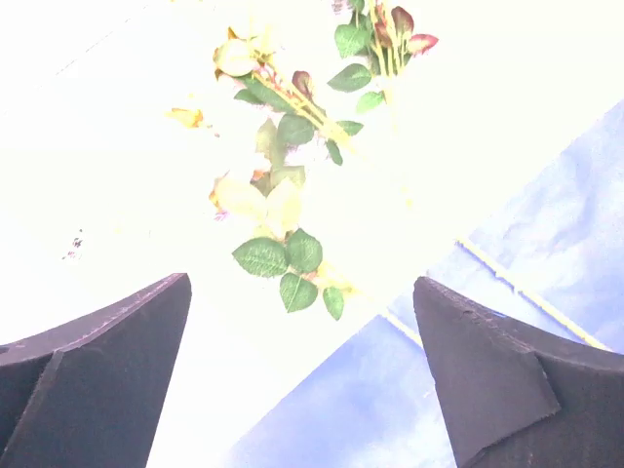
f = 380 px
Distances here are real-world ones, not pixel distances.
How far is the spot at (75, 347) located from the spot at (361, 127)? Round it. roughly 0.32m
Distance of the spot at (201, 178) from the lens? Round it. Approximately 0.40m.
Give me the depth of the spot at (361, 127). Round it. 0.36m or so.
Say the depth of the spot at (369, 107). Round it. Maybe 0.36m.
